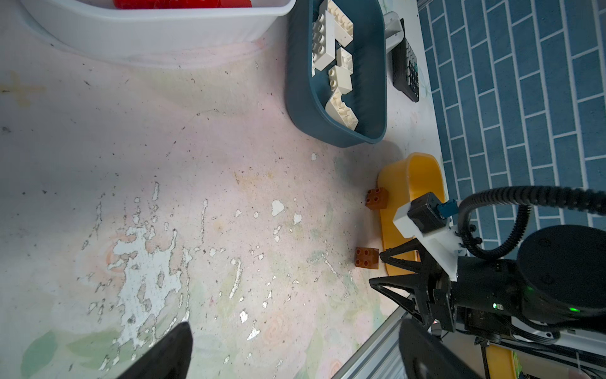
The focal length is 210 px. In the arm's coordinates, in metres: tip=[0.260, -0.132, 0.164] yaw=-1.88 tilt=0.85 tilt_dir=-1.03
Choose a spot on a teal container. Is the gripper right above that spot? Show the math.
Teal container: at (308, 91)
Spot straight below the gripper: (200, 277)
Offset right in the picture ≈ 0.093 m
Offset up in the picture ≈ 0.198 m
Picture right, in the arm's axes = (cos(yaw), sin(yaw)) = (cos(-1.88), sin(-1.88)) = (-0.304, -0.953)
Picture up, in the arm's axes = (-sin(yaw), cos(yaw)) = (0.953, -0.304)
Move = offset right · picture right + offset up · picture up = 0.093 · (-0.304, -0.953) + 0.198 · (0.953, -0.304) = (0.160, -0.149) m
Goal = tip + move = (0.260, -0.132) + (0.160, -0.149) = (0.420, -0.281) m
Distance to move = √(0.160² + (-0.149)²) = 0.219 m
Lined up (within 0.02 m)? 0.219 ≥ 0.02, so no
